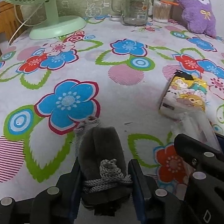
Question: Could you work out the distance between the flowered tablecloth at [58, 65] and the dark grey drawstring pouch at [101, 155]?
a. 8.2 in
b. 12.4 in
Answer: a

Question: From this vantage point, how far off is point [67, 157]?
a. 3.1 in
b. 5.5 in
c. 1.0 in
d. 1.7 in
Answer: b

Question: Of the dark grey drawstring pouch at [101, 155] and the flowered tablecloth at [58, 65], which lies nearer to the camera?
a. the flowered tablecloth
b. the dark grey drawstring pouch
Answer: b

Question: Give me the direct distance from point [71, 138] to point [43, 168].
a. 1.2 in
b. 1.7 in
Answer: b

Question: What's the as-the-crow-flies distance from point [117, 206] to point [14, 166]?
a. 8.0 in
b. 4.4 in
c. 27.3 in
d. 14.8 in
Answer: b

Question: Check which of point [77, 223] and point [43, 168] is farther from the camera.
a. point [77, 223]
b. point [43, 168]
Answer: b

